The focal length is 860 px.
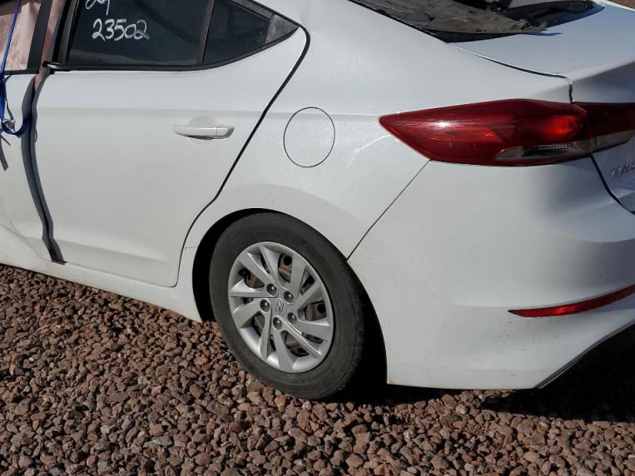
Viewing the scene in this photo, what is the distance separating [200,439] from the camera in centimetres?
306

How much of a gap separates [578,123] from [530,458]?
114 centimetres

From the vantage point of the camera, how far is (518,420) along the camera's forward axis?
3.14 m

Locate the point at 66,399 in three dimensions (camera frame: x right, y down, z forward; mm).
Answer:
(-977, 628, 3337)

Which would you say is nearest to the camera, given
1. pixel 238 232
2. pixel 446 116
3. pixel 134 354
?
pixel 446 116

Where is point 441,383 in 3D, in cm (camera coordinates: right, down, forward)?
(40, 47, 285)

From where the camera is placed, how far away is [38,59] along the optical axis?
3659 mm

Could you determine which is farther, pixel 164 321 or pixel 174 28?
pixel 164 321

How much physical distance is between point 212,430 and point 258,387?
1.10ft

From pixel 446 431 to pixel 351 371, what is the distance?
0.42 m

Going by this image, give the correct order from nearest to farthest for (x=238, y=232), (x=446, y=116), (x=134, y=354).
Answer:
(x=446, y=116) < (x=238, y=232) < (x=134, y=354)

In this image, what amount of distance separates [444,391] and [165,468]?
1.09 metres

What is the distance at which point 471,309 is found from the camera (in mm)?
2679

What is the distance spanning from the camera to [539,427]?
309 centimetres

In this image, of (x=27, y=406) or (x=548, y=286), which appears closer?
(x=548, y=286)

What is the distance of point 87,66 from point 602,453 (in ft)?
8.01

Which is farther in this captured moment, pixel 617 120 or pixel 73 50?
pixel 73 50

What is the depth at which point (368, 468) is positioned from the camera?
9.49 feet

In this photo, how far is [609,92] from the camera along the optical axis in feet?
8.65

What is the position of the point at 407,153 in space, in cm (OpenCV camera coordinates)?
(27, -26, 262)

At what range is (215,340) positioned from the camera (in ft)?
12.4

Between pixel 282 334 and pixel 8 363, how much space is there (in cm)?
129

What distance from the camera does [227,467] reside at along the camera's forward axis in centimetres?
290
